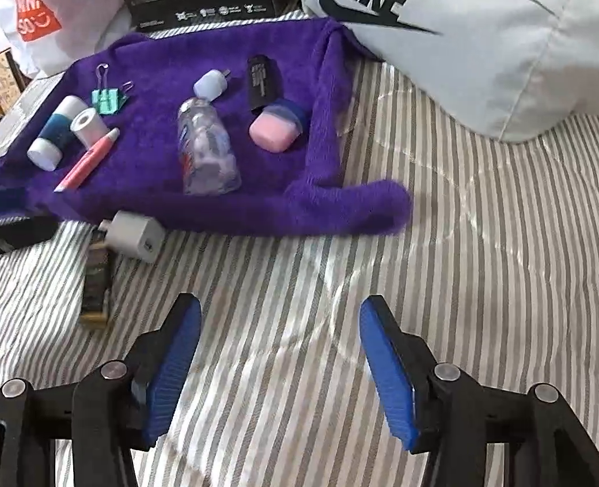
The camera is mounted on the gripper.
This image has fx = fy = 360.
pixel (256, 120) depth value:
0.245 m
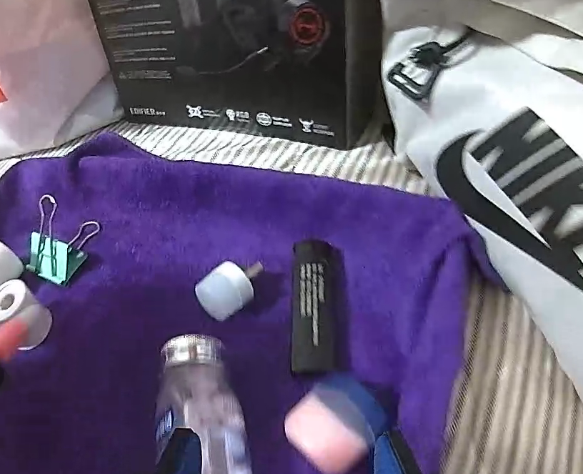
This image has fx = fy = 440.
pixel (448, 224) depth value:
0.210 m
